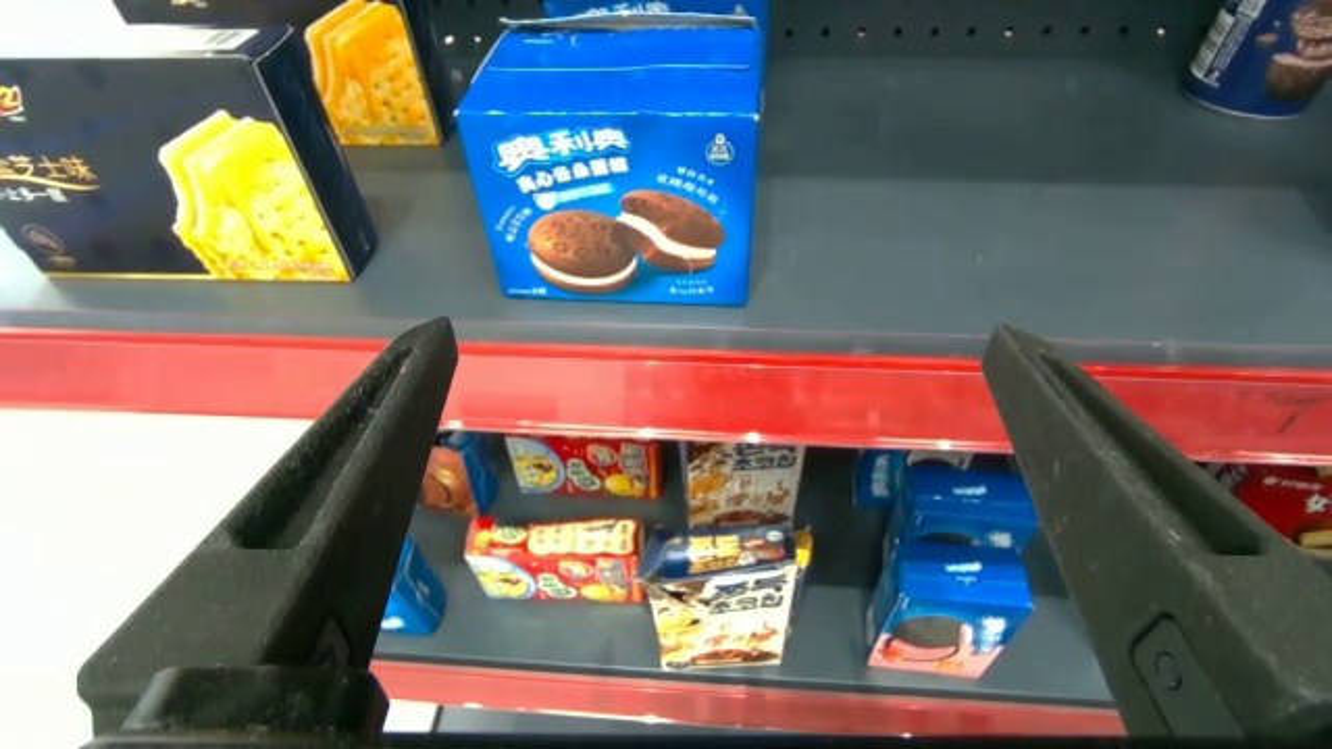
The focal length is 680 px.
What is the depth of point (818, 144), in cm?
36.9
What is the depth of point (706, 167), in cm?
22.5
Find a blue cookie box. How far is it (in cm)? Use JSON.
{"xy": [621, 107], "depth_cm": 21.7}
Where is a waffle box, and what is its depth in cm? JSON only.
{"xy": [177, 175], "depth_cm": 26.0}
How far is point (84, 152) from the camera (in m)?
0.255
